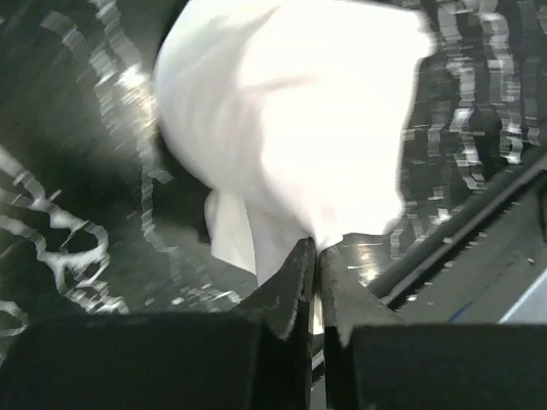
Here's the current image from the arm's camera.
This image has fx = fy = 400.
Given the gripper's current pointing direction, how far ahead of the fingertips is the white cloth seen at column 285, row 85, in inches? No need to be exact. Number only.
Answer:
4
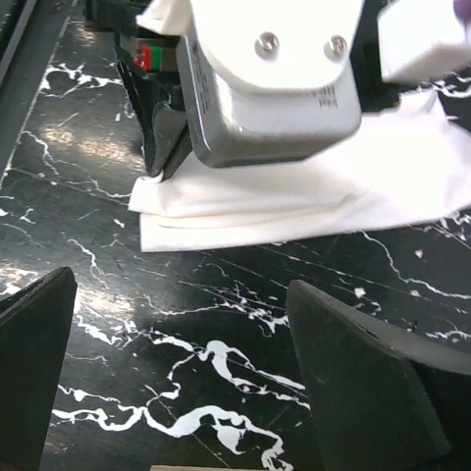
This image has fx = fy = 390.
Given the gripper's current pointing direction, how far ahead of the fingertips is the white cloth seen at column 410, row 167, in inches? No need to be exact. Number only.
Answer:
5
